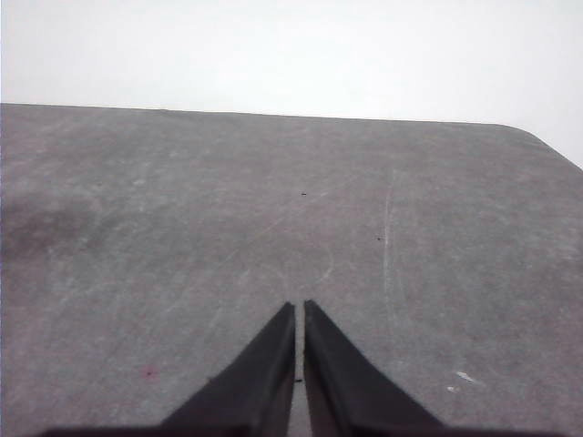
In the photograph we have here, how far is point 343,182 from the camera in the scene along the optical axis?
486 millimetres

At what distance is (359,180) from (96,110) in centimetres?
46.1

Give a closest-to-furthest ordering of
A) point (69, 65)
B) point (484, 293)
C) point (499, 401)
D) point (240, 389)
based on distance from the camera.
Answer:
point (240, 389)
point (499, 401)
point (484, 293)
point (69, 65)

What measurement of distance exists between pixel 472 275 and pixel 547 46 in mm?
487

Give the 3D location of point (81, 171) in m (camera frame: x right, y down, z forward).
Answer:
(-0.252, -0.053, 0.479)

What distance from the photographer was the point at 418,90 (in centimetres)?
67.4

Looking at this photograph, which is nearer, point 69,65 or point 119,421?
point 119,421

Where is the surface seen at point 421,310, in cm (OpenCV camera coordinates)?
(9.0, 6.9, 30.6)

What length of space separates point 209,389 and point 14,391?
0.223 m

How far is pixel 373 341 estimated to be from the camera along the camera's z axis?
0.278 metres

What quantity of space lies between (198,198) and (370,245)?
188 millimetres

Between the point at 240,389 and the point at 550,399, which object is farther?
the point at 550,399

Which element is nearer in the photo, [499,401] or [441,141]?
[499,401]

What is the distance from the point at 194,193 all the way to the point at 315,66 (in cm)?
33.5

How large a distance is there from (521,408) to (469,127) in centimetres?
54.5

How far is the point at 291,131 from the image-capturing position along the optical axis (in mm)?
633

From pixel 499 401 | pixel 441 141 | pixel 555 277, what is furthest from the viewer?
pixel 441 141

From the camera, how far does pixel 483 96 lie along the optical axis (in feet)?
2.213

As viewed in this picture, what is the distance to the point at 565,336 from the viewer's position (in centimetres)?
29.0

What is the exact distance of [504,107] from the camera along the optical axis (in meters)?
0.683

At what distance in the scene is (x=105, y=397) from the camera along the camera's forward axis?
0.234m

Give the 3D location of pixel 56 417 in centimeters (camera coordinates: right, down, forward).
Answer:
(-13.1, 10.8, 22.2)

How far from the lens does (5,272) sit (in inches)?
12.66
